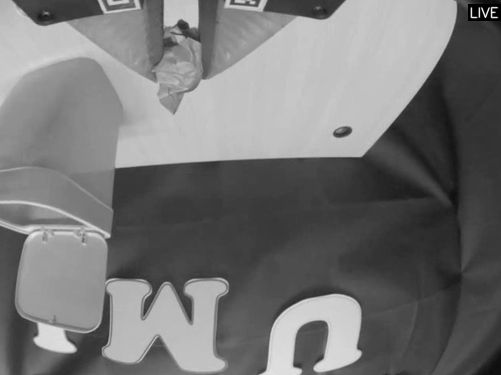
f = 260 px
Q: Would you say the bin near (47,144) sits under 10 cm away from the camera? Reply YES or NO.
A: NO
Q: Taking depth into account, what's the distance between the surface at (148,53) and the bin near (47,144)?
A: 21.5 cm
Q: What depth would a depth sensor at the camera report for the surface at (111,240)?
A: 61.8 cm
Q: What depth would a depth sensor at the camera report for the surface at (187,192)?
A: 69.4 cm
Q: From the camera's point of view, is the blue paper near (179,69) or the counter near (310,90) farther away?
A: the counter
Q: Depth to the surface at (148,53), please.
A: 9.8 cm
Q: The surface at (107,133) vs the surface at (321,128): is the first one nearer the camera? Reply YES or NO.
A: YES
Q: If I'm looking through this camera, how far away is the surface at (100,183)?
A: 32.5 cm
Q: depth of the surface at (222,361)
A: 51.4 cm
